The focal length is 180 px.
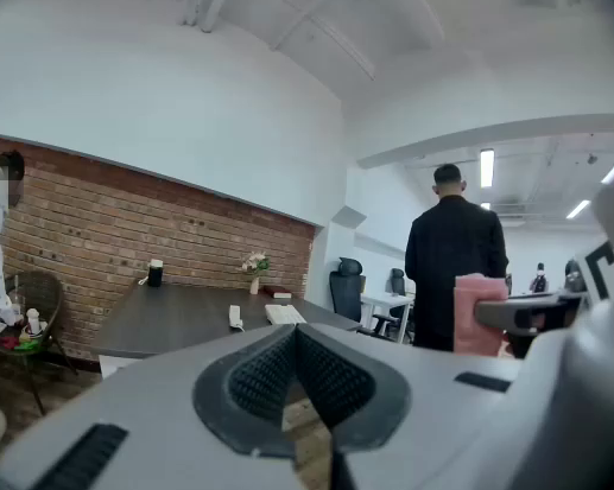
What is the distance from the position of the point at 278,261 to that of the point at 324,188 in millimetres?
847

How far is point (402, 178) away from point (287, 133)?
8.567 ft

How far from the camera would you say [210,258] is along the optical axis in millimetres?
1184

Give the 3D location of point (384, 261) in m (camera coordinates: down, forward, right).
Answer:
(0.289, 2.921, 1.306)

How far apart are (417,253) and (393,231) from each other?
6.740 feet

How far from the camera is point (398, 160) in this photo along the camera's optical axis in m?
1.525

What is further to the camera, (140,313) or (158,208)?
(158,208)

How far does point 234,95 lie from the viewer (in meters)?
1.047

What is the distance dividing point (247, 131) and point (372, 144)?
117.1 centimetres

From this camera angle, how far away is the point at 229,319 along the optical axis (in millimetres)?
716

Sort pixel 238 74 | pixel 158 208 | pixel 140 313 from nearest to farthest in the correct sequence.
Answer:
pixel 140 313
pixel 158 208
pixel 238 74

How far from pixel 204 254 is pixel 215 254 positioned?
78 millimetres

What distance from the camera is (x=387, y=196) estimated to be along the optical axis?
2.673 metres

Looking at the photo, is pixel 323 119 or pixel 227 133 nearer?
pixel 227 133

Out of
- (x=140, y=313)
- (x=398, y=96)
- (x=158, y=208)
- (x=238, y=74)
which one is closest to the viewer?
(x=140, y=313)

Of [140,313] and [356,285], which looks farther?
[356,285]

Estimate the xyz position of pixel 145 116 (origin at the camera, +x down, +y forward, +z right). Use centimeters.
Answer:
(-78.5, 68.8, -98.6)

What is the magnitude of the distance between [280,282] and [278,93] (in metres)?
1.765

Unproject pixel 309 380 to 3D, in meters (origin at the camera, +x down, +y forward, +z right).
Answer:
(0.079, 0.091, 0.002)

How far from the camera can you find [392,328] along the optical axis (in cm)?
291.3

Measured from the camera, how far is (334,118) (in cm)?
179.1

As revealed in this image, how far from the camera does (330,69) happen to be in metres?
1.468

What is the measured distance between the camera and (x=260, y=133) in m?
1.226
